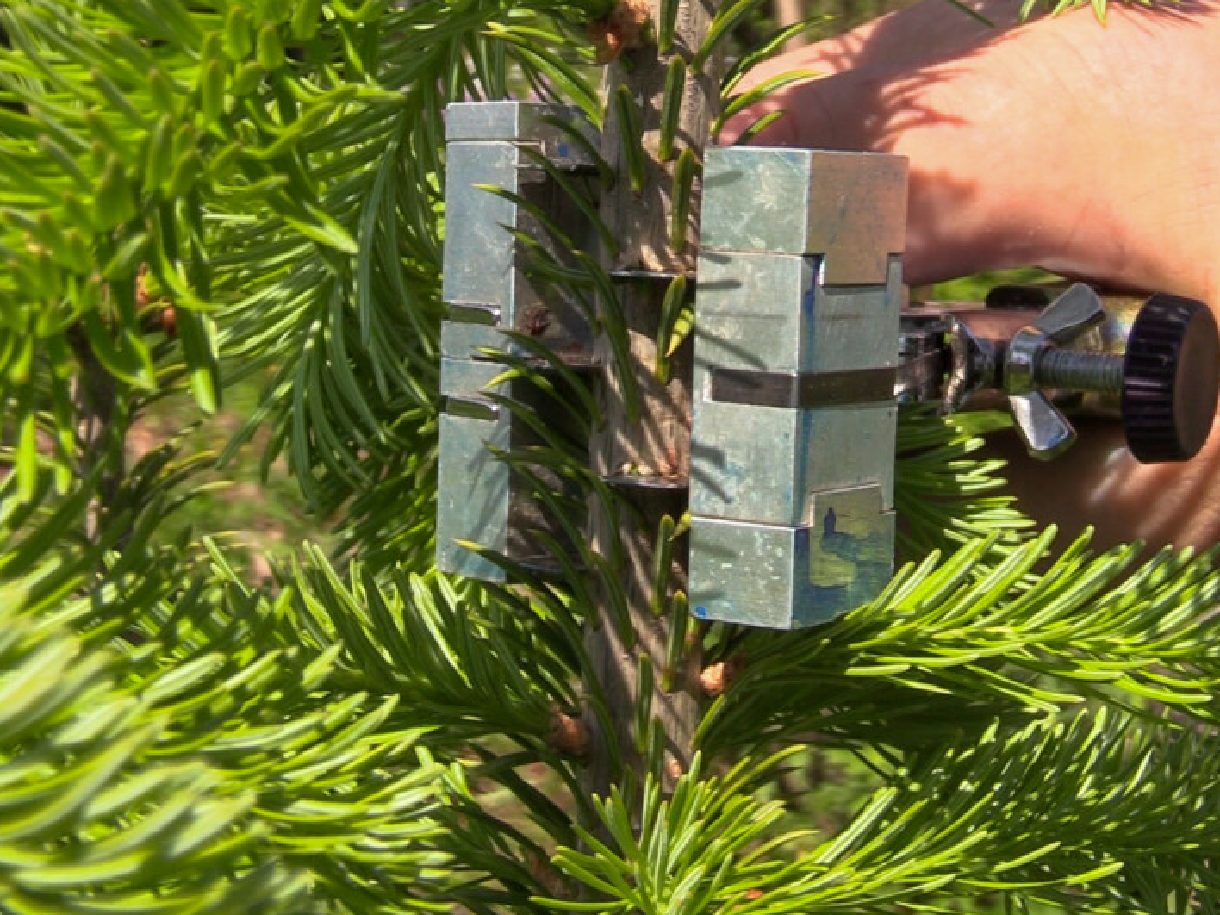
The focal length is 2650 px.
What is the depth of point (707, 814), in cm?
38.4
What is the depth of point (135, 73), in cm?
31.1
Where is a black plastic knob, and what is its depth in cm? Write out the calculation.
Pixel: (1170, 379)
Endpoints: (1162, 460), (1177, 297)
Size in the image = sqrt((1177 - 1162)^2 + (460 - 297)^2) = 164 px
Physical size ≈ 2.6 cm
Distance = focal length * physical size / size in the image = 2650 * 2.6 / 164 = 42.0 cm
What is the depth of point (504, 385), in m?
0.405
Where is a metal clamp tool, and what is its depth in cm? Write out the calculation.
Pixel: (824, 376)
Endpoints: (448, 392), (1217, 359)
Size in the image = sqrt((1217 - 448)^2 + (392 - 359)^2) = 770 px
Physical size ≈ 10.9 cm
Distance = focal length * physical size / size in the image = 2650 * 10.9 / 770 = 37.5 cm
